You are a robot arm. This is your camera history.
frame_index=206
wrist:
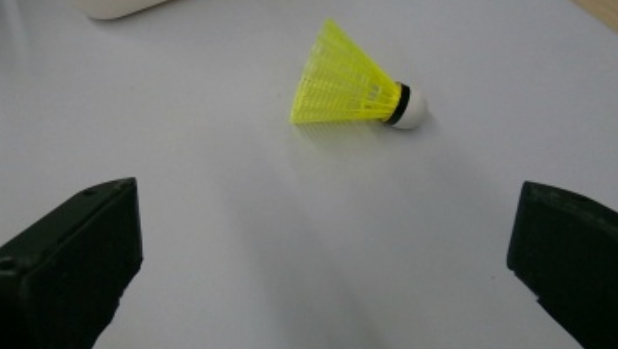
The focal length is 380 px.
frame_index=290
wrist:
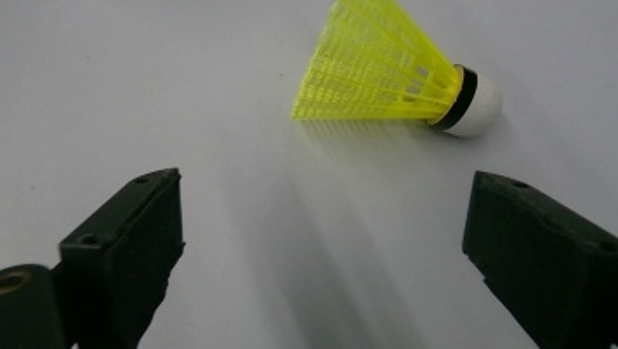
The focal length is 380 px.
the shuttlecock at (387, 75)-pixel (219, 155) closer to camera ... The shuttlecock at (387, 75).
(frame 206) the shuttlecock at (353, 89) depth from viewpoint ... 21.9 centimeters.
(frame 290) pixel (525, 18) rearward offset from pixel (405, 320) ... 5.1 centimeters.
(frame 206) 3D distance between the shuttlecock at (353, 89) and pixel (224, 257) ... 12.0 centimeters.
